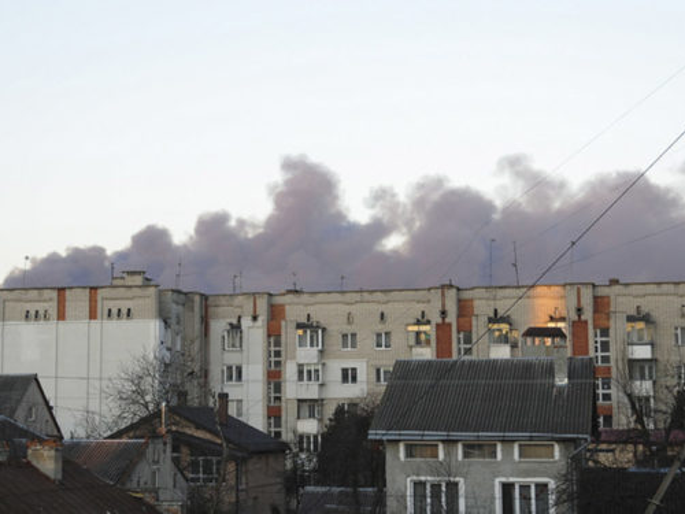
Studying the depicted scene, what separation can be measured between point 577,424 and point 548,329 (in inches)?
1023

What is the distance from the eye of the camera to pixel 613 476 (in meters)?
43.0

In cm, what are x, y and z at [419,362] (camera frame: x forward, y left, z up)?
(4727, -314, -428)

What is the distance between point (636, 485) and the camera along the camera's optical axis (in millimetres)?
42907

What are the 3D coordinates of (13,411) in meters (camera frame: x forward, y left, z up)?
(69.60, 19.80, -9.30)

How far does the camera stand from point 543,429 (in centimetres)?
4211

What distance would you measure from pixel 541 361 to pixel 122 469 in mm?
16812

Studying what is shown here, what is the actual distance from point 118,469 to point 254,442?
1491 cm

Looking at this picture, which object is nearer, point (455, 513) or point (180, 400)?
point (455, 513)

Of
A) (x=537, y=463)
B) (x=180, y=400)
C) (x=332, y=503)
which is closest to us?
(x=537, y=463)

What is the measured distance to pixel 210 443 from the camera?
55572 mm

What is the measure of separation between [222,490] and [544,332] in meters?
22.9

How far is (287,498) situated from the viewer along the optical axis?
215 ft

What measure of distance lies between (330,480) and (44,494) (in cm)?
4145

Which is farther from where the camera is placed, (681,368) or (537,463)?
(681,368)

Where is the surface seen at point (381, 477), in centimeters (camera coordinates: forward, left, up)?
(5541, -186, -1051)

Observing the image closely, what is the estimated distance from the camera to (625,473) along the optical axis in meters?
44.1

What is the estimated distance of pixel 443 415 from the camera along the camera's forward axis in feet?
144

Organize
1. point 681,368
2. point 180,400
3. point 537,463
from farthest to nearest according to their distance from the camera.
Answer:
point 681,368 > point 180,400 > point 537,463

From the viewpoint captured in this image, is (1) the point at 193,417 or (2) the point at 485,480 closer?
(2) the point at 485,480

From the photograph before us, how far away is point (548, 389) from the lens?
4408 centimetres

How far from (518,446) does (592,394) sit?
3572mm

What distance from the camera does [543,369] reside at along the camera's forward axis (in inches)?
1786
